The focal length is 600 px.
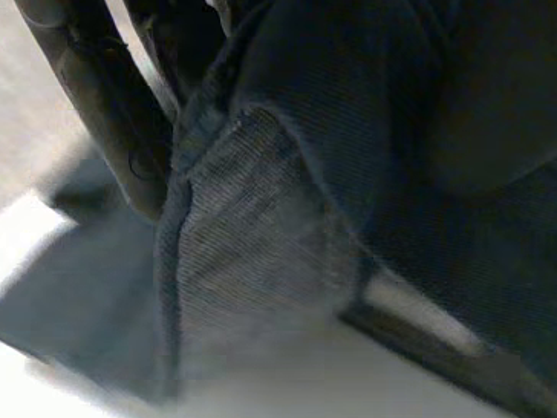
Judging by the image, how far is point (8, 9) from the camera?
24.71 inches

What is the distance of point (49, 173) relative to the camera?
681mm

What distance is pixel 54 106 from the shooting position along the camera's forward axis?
668 mm

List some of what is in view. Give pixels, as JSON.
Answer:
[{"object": "garment", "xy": [280, 239]}]

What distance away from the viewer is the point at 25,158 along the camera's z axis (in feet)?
2.194

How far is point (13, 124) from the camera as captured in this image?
65.6 centimetres

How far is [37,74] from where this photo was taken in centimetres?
65.4

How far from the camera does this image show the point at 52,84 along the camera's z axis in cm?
66.2
